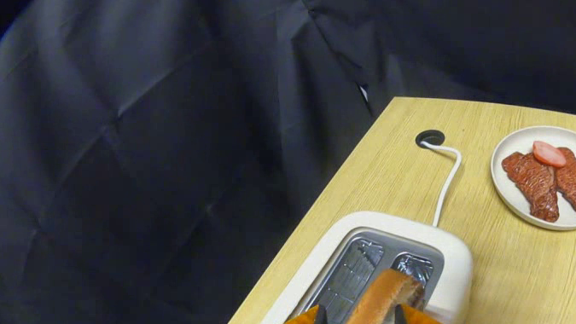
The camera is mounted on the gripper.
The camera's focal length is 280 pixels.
- Does the spot at 498,187 appear closer to the camera than the spot at 430,309 in this picture? Reply YES or NO.
- NO
- Which object, the spot at 184,38 or the spot at 276,283, has more distance to the camera?
- the spot at 184,38
- the spot at 416,57 further from lens than the spot at 385,163
Reply YES or NO.
- YES
- how far apart the spot at 416,57 and the spot at 184,38
A rough figure will do.
- 610 millimeters
